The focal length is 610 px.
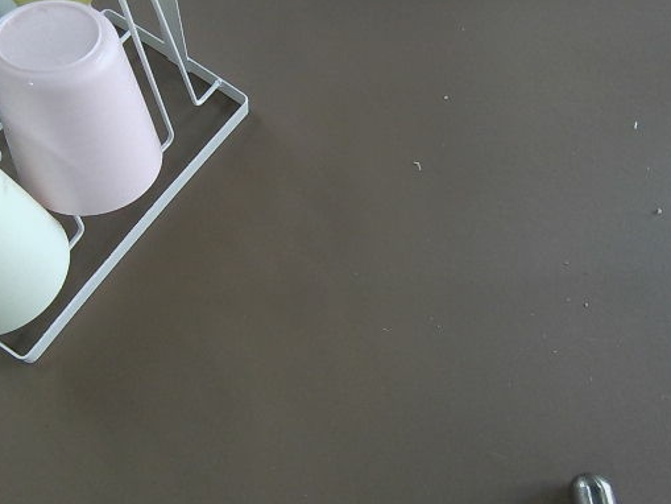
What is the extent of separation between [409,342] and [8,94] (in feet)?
0.88

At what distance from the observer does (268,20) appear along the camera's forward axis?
47.6cm

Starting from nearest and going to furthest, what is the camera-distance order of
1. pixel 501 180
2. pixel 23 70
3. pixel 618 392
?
pixel 23 70 < pixel 618 392 < pixel 501 180

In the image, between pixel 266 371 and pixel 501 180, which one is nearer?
pixel 266 371

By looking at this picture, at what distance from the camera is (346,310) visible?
1.321ft

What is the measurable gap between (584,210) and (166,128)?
0.998ft

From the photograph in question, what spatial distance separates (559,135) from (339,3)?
0.654ft

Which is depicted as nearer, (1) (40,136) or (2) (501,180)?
(1) (40,136)

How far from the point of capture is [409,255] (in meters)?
0.42

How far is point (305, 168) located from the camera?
0.43 meters

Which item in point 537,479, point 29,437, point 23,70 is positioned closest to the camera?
point 23,70

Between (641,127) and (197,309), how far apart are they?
0.36m

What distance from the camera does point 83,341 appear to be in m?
0.38

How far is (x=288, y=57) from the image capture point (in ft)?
1.53

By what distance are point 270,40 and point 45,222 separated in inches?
9.92

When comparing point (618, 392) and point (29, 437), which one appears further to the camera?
point (618, 392)

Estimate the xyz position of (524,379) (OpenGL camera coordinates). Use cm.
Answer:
(12.1, -8.2, -40.1)

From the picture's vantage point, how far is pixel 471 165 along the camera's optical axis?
45.2 cm

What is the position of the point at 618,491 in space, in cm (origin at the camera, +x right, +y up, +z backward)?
(17.4, -14.7, -38.4)

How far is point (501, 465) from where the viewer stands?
14.99 inches

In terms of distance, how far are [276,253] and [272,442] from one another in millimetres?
121

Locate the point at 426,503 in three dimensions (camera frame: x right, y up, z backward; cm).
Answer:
(5.4, -15.0, -36.8)

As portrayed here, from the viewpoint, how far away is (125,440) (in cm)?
35.9
